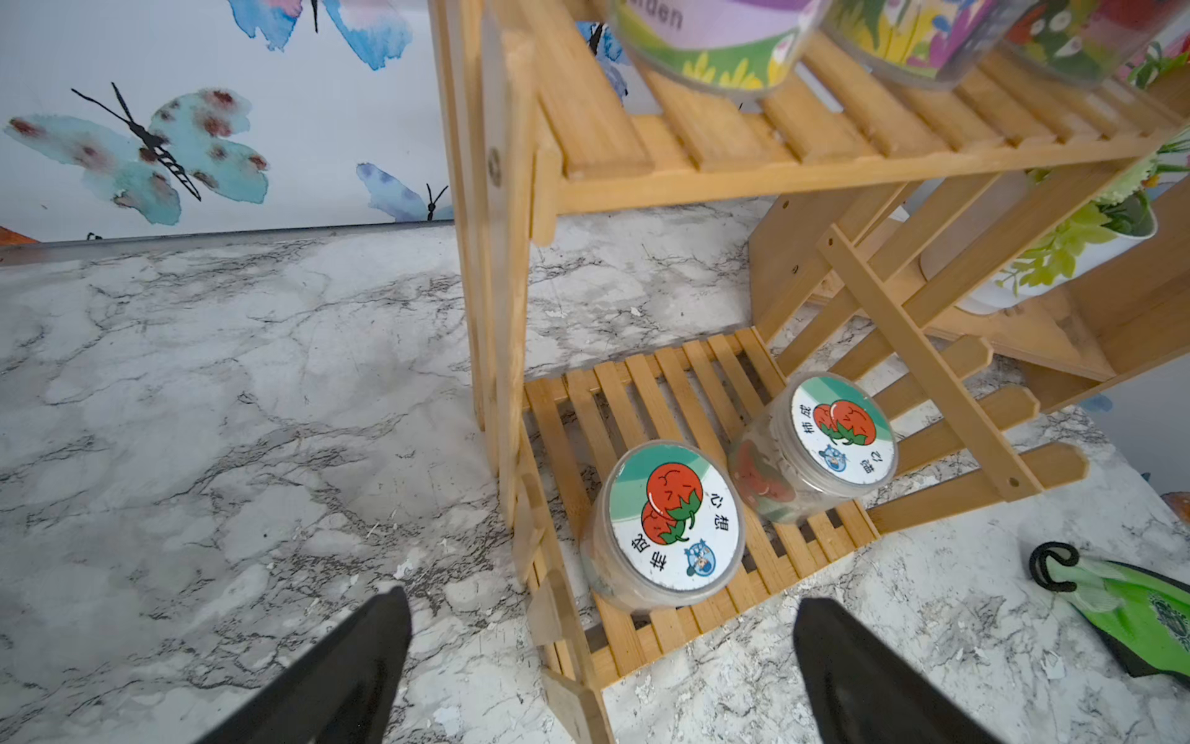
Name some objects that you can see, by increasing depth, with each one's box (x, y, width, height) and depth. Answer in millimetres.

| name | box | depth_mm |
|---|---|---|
| clear plastic jar | [606, 0, 225, 99] | 94 |
| clear plastic jar | [824, 0, 207, 89] | 120 |
| clear plastic jar | [580, 440, 165, 172] | 224 |
| clear plastic jar | [729, 373, 168, 150] | 271 |
| wooden shelf rack | [430, 0, 760, 742] | 296 |

